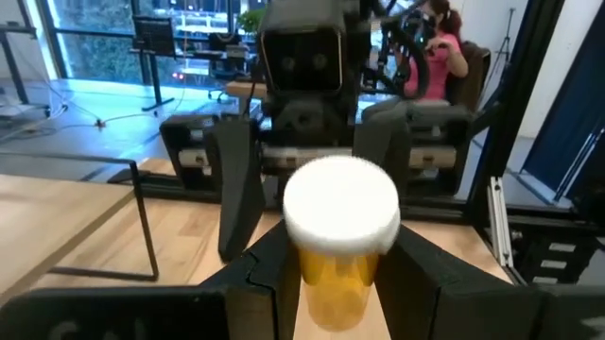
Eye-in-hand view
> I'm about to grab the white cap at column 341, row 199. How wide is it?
2.4 centimeters.
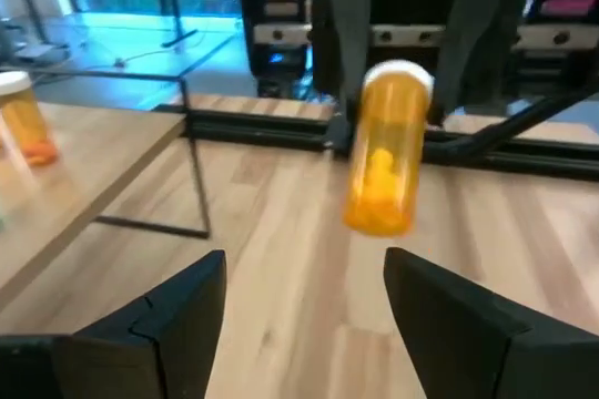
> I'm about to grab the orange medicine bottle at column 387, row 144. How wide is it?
2.3 centimeters.
